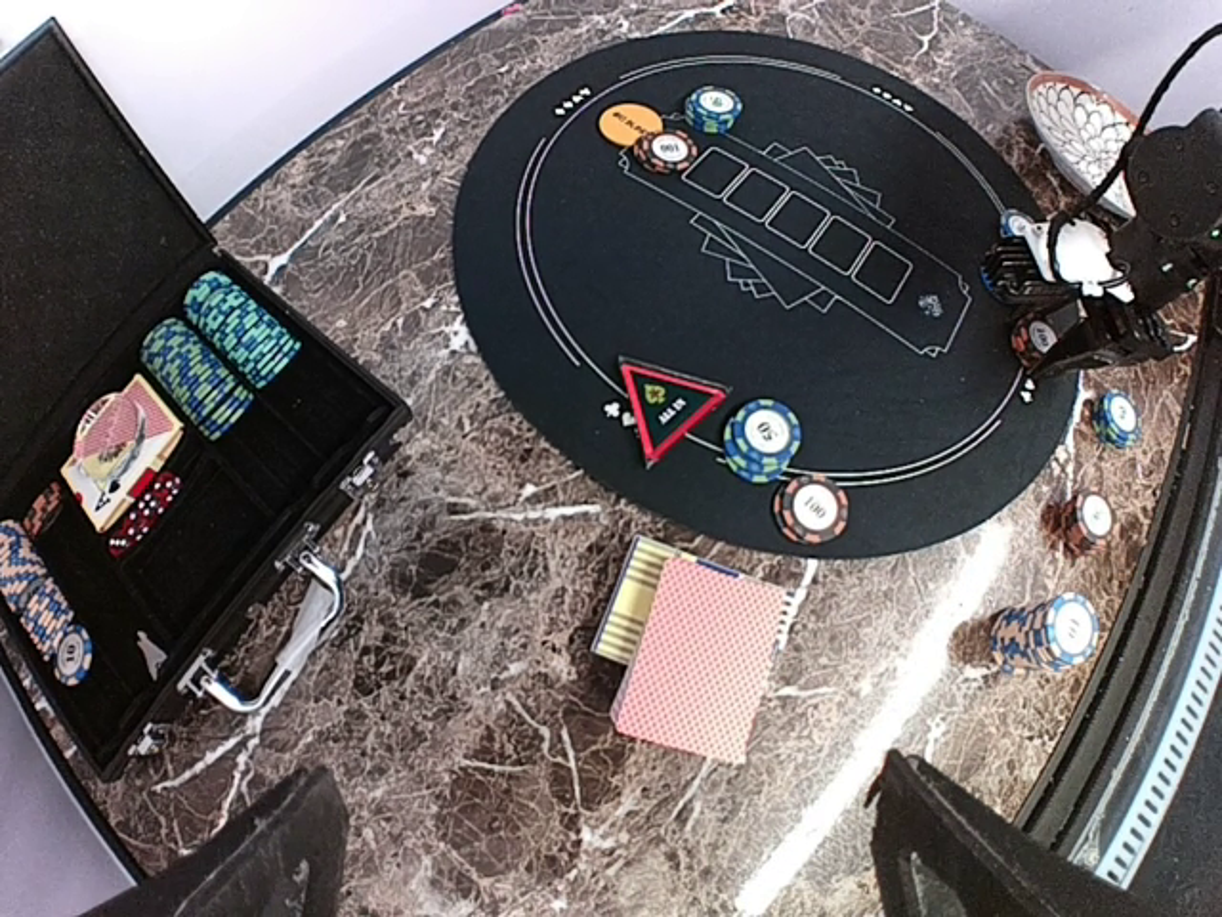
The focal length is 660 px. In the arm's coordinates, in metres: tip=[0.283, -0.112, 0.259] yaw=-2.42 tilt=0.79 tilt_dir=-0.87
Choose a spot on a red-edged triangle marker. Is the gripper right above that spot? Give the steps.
Red-edged triangle marker: pixel (673, 402)
Where the gripper would land: (598, 735)
Offset right in the picture ~ 0.046 m
Offset up in the picture ~ 0.185 m
Picture right, in the arm's axes = (cos(yaw), sin(yaw)) = (cos(-2.42), sin(-2.42)) = (-0.751, -0.661)
Picture up, in the arm's axes = (-sin(yaw), cos(yaw)) = (0.661, -0.751)
Move = offset right * picture right + offset up * picture up = 0.046 * (-0.751, -0.661) + 0.185 * (0.661, -0.751) = (0.088, -0.169) m
Target = tip + move = (0.283, -0.112) + (0.088, -0.169) = (0.371, -0.281) m
Length of the move = sqrt(0.088**2 + (-0.169)**2) = 0.191 m
Lined up (within 0.02 m)? 0.191 >= 0.02, so no
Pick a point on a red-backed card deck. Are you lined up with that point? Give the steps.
Red-backed card deck: pixel (694, 686)
Where the gripper would land: (598, 735)
Offset right in the picture ~ 0.046 m
Offset up in the picture ~ 0.023 m
Picture right, in the arm's axes = (cos(yaw), sin(yaw)) = (cos(-2.42), sin(-2.42)) = (-0.751, -0.661)
Picture up, in the arm's axes = (-sin(yaw), cos(yaw)) = (0.661, -0.751)
Move = offset right * picture right + offset up * picture up = 0.046 * (-0.751, -0.661) + 0.023 * (0.661, -0.751) = (-0.019, -0.048) m
Target = tip + move = (0.283, -0.112) + (-0.019, -0.048) = (0.264, -0.160) m
Length of the move = sqrt((-0.019)**2 + (-0.048)**2) = 0.052 m
Lined up (within 0.02 m)? 0.052 >= 0.02, so no
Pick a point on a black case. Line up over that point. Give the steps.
Black case: pixel (104, 247)
Where the gripper would land: (598, 735)
Offset right in the picture ~ -0.321 m
Offset up in the picture ~ 0.270 m
Picture right, in the arm's axes = (cos(yaw), sin(yaw)) = (cos(-2.42), sin(-2.42)) = (-0.751, -0.661)
Picture up, in the arm's axes = (-sin(yaw), cos(yaw)) = (0.661, -0.751)
Move = offset right * picture right + offset up * picture up = -0.321 * (-0.751, -0.661) + 0.270 * (0.661, -0.751) = (0.420, 0.009) m
Target = tip + move = (0.283, -0.112) + (0.420, 0.009) = (0.703, -0.103) m
Length of the move = sqrt(0.420**2 + 0.009**2) = 0.420 m
Lined up already (within 0.02 m)? 0.420 >= 0.02, so no
